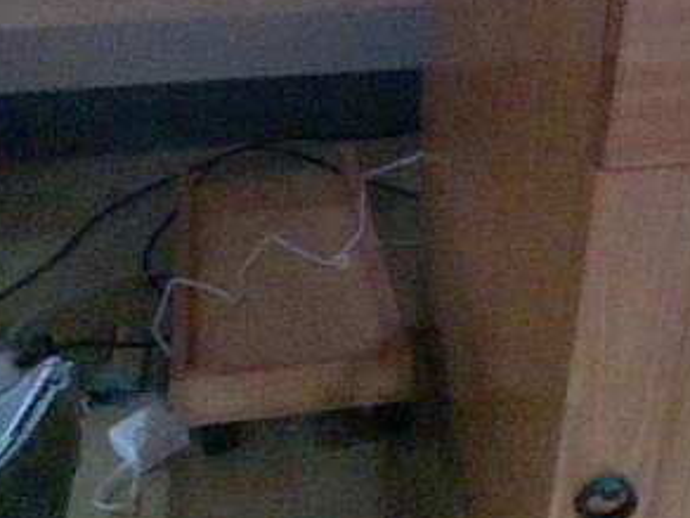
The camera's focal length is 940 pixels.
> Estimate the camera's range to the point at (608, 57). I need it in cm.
43 cm.
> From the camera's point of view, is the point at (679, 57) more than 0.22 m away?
Yep
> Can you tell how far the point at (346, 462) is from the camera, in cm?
About 103 cm.
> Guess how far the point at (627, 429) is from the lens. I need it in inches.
I'd estimate 23 in.
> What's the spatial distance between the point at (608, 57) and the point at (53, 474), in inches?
Around 15 in, point to point.
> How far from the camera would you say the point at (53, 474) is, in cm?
The point at (53, 474) sits about 10 cm away.
